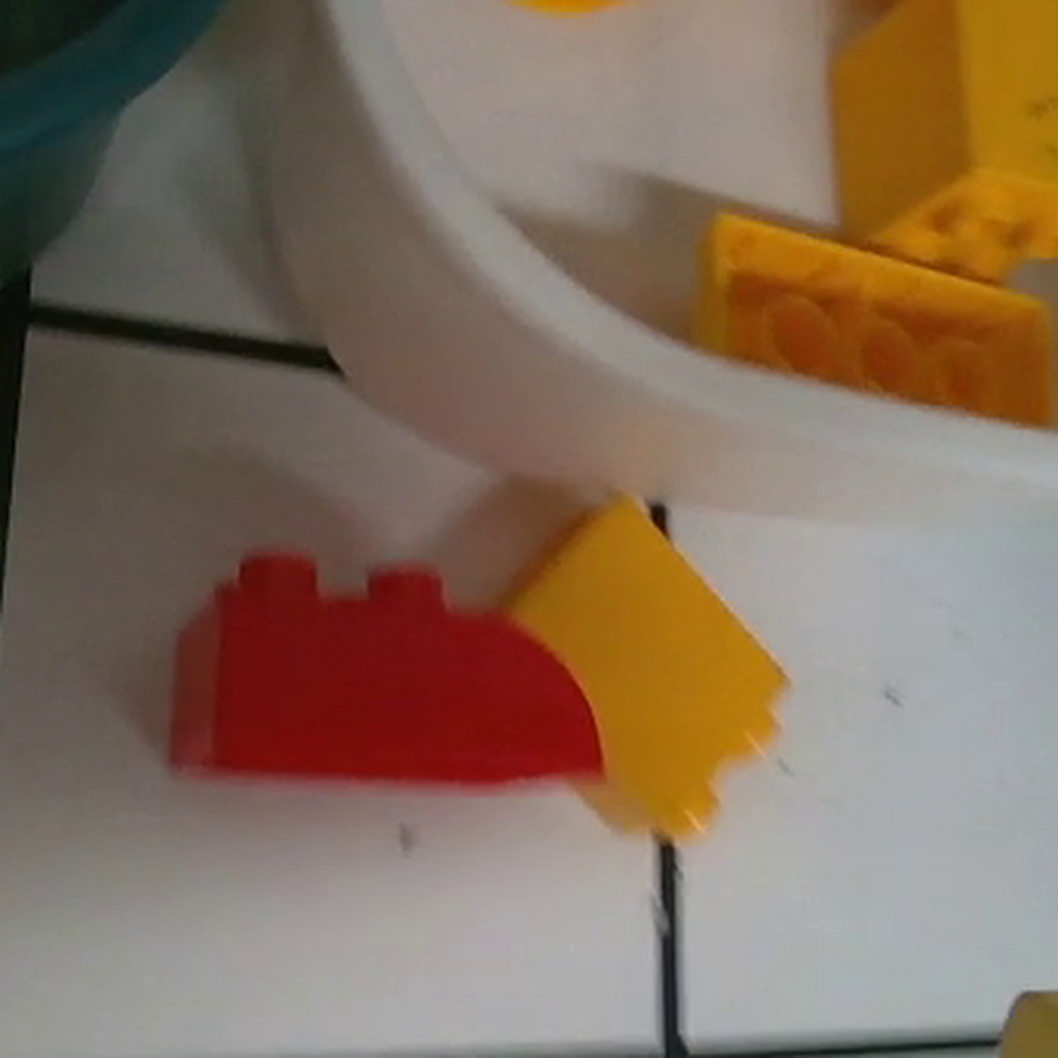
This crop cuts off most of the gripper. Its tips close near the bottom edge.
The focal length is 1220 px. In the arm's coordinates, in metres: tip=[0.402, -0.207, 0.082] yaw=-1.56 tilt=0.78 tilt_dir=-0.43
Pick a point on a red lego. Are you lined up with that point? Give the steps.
Red lego: at (381, 685)
Going straight down, the gripper lands at: (226, 987)
Offset right in the image: about 0.009 m
Offset up in the image: about 0.035 m
Image right, in the arm's axes = (cos(yaw), sin(yaw)) = (cos(-1.56), sin(-1.56)) = (0.011, -1.000)
Image up, in the arm's axes = (-sin(yaw), cos(yaw)) = (1.000, 0.011)
Move = offset right * image right + offset up * image up = 0.009 * (0.011, -1.000) + 0.035 * (1.000, 0.011) = (0.035, -0.009) m
New position = tip + move = (0.402, -0.207) + (0.035, -0.009) = (0.437, -0.216) m
Length of the move = sqrt(0.035^2 + (-0.009)^2) = 0.036 m
Lined up (within 0.02 m)? 0.036 >= 0.02, so no
